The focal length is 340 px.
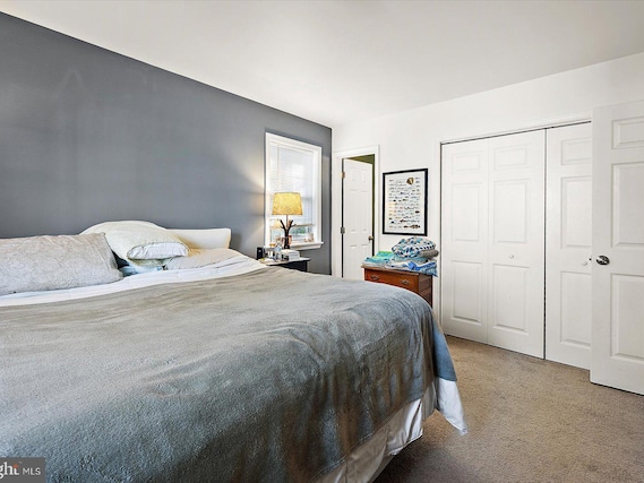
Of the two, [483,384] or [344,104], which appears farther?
[344,104]

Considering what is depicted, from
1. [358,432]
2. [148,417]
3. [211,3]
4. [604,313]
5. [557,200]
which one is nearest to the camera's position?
[148,417]

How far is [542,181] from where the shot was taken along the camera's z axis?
304 centimetres

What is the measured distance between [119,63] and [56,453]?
118 inches

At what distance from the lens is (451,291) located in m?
3.65

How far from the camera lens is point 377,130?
13.8ft

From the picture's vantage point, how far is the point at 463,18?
2.15m

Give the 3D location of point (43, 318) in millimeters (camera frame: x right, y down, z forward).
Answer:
(-1023, 283, 1264)

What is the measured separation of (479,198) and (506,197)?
256 mm

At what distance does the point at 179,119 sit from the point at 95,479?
10.0 feet

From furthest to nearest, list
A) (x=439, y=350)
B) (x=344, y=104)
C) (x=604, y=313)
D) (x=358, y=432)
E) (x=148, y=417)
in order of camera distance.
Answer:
(x=344, y=104) → (x=604, y=313) → (x=439, y=350) → (x=358, y=432) → (x=148, y=417)

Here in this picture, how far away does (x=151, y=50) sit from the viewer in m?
2.64

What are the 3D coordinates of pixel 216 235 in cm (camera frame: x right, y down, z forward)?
(-100, -5, 323)

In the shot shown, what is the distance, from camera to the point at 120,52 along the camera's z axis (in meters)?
2.69

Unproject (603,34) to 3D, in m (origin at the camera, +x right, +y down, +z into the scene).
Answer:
(1.96, -1.44, 2.30)

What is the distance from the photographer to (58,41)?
241 centimetres

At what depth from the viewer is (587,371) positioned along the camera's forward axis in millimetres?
2781

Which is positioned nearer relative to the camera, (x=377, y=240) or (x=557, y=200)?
(x=557, y=200)

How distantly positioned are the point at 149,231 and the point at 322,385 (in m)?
1.76

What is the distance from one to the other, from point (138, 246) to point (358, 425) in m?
1.71

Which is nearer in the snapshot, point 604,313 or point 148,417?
point 148,417

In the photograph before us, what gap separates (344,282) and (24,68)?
8.35 feet

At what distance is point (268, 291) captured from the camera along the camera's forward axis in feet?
5.93
